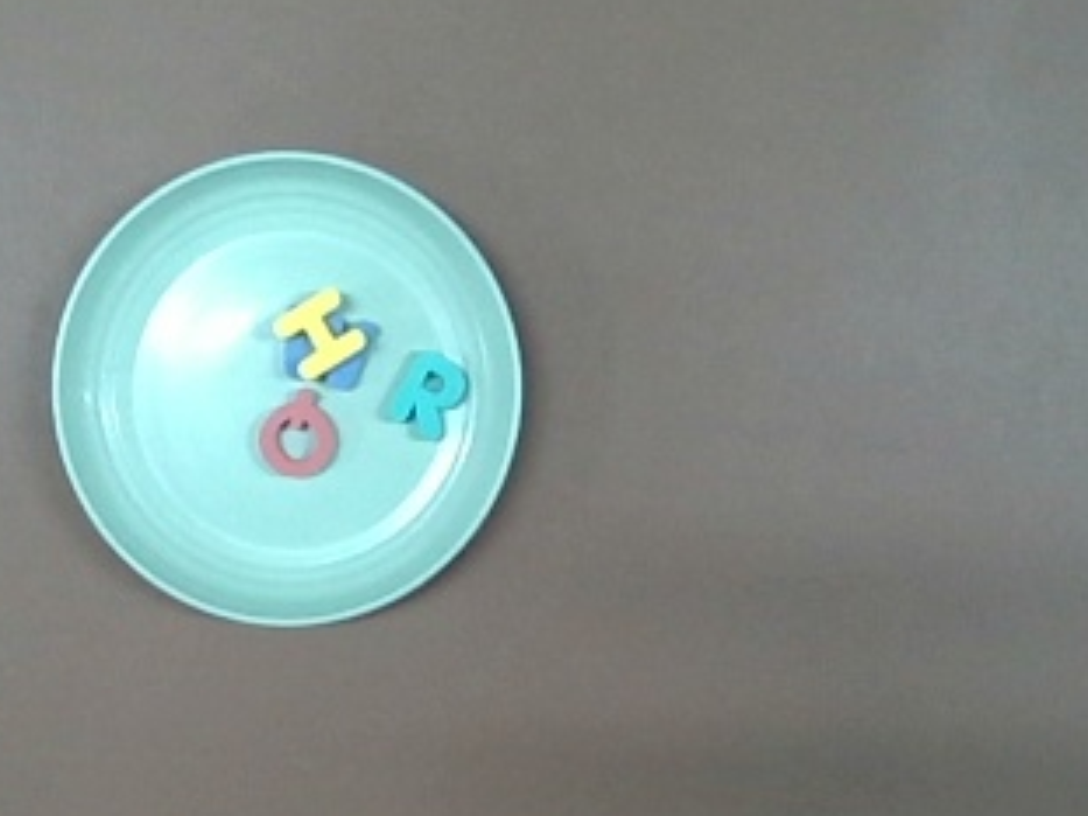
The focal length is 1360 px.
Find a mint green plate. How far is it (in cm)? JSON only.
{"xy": [173, 365], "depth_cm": 59.5}
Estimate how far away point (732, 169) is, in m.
0.585
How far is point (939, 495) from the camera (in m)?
0.604
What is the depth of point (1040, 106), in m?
0.579
